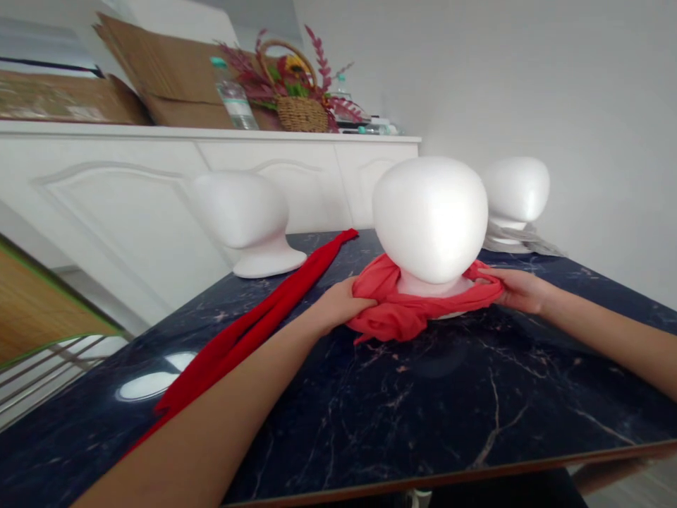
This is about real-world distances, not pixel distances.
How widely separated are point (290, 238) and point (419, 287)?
0.686 metres

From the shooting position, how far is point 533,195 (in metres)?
0.401

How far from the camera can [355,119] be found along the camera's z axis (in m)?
0.877

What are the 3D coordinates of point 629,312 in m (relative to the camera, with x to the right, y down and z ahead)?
(0.420, 0.115, 0.211)

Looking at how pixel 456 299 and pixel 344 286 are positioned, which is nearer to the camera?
pixel 456 299

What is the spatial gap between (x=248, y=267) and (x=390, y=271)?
362mm

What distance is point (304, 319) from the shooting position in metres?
0.266

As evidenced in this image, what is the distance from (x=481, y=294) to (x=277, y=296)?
1.153 ft

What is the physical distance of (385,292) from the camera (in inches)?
13.11

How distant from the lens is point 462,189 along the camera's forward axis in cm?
23.1

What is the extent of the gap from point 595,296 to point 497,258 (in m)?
0.219

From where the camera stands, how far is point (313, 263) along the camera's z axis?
58.6 centimetres

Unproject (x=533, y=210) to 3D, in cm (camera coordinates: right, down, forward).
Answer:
(44.2, -13.7, 41.2)

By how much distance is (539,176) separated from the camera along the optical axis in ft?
1.280

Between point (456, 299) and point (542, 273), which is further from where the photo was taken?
point (542, 273)

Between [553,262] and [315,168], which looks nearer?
[553,262]

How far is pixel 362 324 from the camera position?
285 millimetres

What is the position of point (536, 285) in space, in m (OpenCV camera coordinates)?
(0.234, 0.051, 0.210)

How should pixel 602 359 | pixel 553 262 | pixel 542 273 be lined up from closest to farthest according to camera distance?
pixel 602 359 < pixel 542 273 < pixel 553 262

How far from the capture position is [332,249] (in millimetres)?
684

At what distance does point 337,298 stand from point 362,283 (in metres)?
0.052

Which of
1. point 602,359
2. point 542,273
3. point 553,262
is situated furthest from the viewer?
point 553,262

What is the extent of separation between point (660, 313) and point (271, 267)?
0.714 metres
